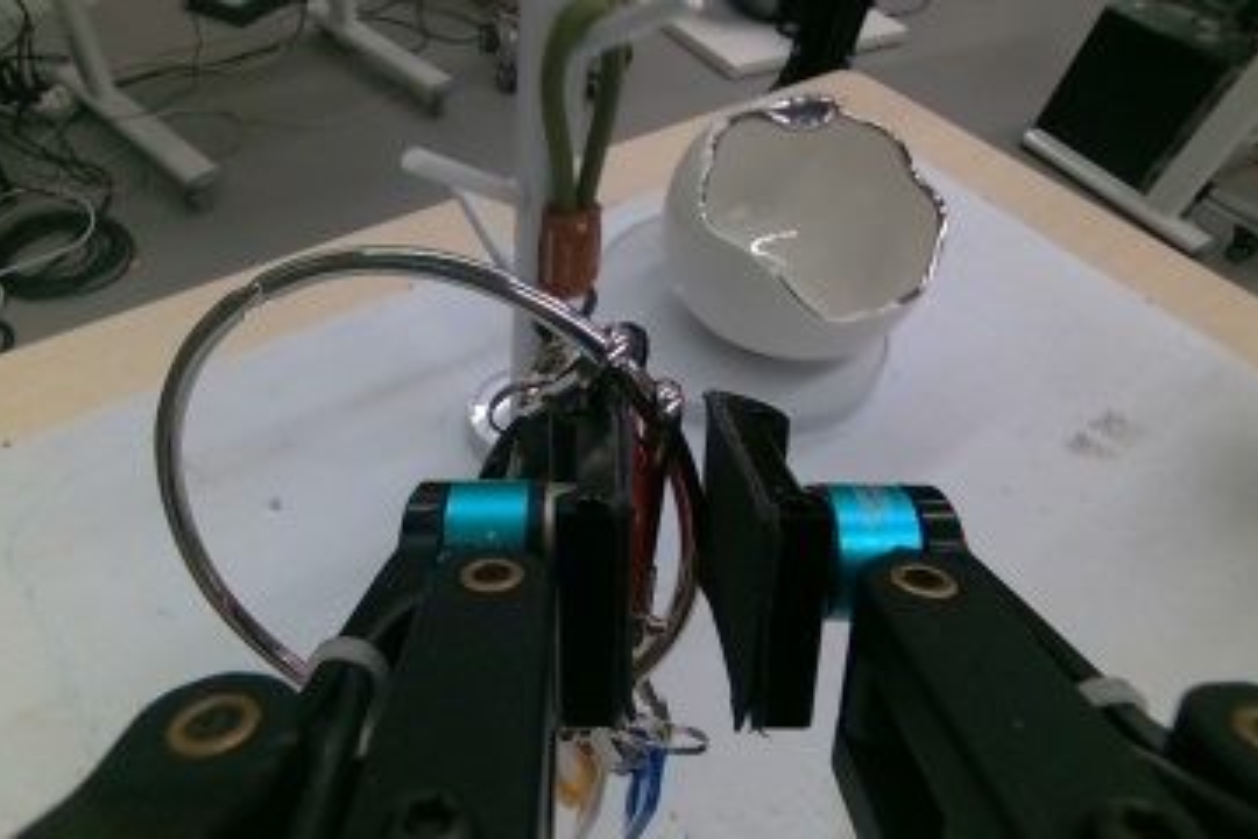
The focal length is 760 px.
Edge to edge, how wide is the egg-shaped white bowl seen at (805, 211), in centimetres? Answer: approximately 13.7 cm
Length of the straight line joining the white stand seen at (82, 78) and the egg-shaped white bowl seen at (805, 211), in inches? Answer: approximately 66.4 in
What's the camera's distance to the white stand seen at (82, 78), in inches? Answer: approximately 59.6 in
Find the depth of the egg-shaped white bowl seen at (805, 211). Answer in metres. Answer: approximately 0.410 m
